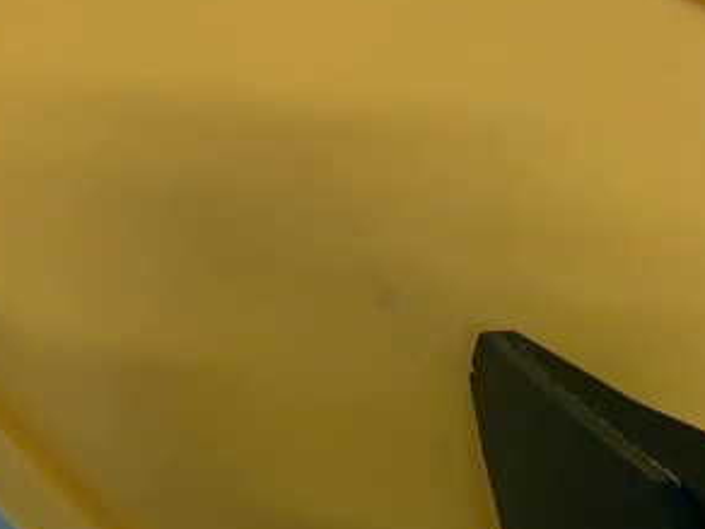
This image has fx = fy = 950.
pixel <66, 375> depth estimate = 17.6 cm
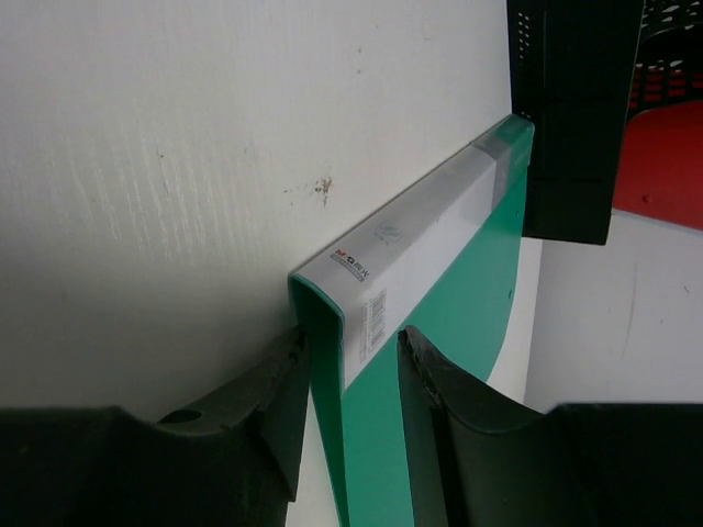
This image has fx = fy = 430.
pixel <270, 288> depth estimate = 13.3 cm
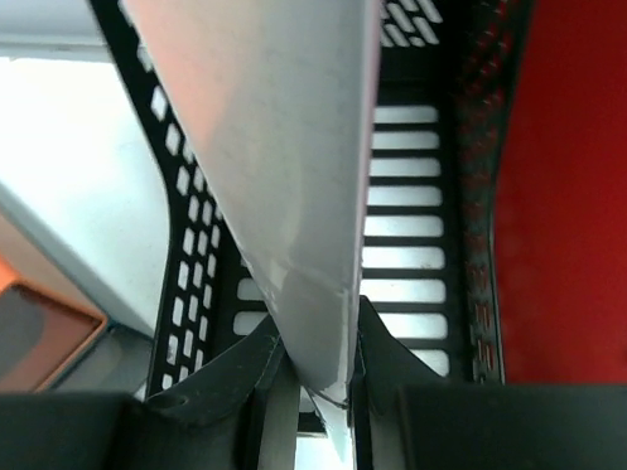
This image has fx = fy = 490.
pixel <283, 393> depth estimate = 9.4 cm
